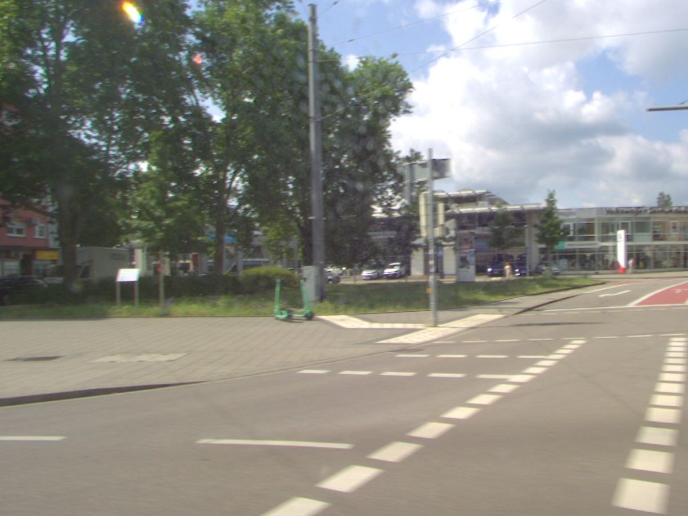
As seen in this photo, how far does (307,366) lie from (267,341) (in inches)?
130

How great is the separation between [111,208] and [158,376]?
32566mm

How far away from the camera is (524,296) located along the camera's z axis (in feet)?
80.1

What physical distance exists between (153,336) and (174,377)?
5328 millimetres

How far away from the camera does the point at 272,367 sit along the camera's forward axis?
9.44 m

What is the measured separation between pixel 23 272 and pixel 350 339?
154 ft

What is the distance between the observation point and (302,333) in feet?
44.7

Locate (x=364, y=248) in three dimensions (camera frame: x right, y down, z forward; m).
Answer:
(1.70, -0.71, 42.51)

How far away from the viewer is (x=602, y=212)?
197ft

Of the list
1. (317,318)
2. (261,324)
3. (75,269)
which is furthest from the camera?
(75,269)

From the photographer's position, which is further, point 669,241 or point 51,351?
point 669,241

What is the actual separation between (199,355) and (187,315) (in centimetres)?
683

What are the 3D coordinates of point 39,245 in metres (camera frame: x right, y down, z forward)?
(-26.26, -1.00, 51.55)

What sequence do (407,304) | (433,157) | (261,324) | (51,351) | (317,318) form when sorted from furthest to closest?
(407,304)
(317,318)
(261,324)
(433,157)
(51,351)

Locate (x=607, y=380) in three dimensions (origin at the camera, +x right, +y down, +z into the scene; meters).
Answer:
(3.55, 1.58, 7.07)

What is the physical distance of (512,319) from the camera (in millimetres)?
16730

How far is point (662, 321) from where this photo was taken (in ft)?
45.8

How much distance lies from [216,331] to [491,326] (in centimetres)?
741

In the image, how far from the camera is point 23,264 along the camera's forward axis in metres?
50.7

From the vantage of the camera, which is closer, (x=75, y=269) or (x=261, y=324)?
(x=261, y=324)

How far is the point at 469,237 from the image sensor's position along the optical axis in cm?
3868

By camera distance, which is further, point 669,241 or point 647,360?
point 669,241

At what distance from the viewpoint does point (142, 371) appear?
30.6 feet
